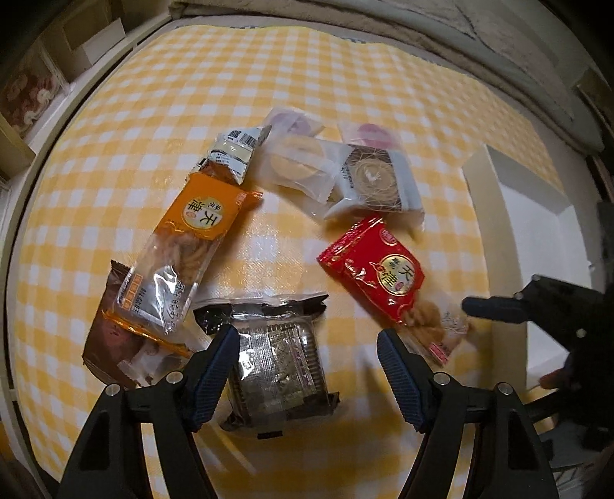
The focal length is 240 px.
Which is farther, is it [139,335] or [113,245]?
[113,245]

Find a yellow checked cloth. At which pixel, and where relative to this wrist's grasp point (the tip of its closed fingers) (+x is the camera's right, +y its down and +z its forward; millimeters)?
[345, 77], offset (54, -269, 114)

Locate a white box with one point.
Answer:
[537,238]

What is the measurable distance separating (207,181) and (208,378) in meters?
0.142

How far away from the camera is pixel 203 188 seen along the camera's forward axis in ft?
0.534

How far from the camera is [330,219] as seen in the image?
182mm

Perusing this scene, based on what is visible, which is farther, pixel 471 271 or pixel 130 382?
pixel 471 271

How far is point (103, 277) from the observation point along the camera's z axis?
14.4cm

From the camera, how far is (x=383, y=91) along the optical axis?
0.244 meters

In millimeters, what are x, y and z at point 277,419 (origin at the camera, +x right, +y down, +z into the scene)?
(-15, 92, 115)

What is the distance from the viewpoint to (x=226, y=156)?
176 mm

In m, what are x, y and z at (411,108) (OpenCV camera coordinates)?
(0.136, -0.190, 0.240)

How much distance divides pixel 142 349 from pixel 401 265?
0.193 metres

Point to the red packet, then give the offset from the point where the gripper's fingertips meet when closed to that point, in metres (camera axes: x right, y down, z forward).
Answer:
(376, 276), offset (0.052, -0.022, 0.036)

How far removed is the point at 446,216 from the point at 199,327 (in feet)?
0.741

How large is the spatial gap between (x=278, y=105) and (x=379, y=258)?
0.182 meters

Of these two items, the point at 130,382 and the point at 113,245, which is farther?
the point at 113,245

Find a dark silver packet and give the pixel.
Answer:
(279, 368)

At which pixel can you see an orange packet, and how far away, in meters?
[191, 230], 0.149 meters

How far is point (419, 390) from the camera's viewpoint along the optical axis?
2.61 inches

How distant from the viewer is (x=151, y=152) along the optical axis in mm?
181

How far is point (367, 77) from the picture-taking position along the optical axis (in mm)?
251
